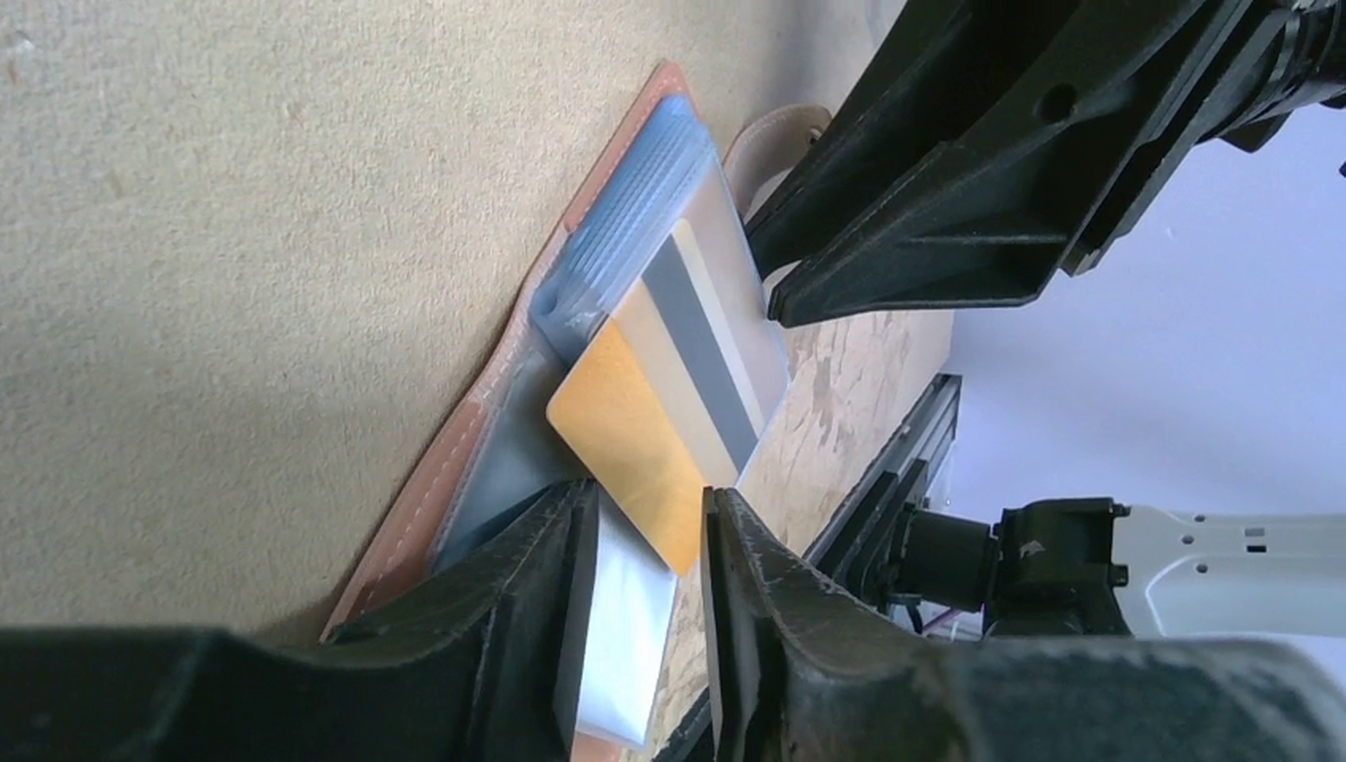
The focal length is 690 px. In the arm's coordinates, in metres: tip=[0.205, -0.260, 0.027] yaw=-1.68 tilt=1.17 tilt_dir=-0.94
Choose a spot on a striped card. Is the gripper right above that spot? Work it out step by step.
Striped card: pixel (670, 392)
Where the gripper would land: (620, 491)
Error right in the picture: about 0.017 m
Error up in the picture: about 0.020 m
Picture right, in the arm's axes = (cos(yaw), sin(yaw)) = (cos(-1.68), sin(-1.68)) = (-0.109, -0.994)
Picture up, in the arm's axes = (-sin(yaw), cos(yaw)) = (0.994, -0.109)
Move = error right * picture right + error up * picture up = 0.017 * (-0.109, -0.994) + 0.020 * (0.994, -0.109) = (0.018, -0.019) m
Target = tip + move = (0.205, -0.260) + (0.018, -0.019) = (0.223, -0.279) m
Length of the move = sqrt(0.018^2 + (-0.019)^2) = 0.026 m
Lined up (within 0.02 m)? 0.026 >= 0.02, so no
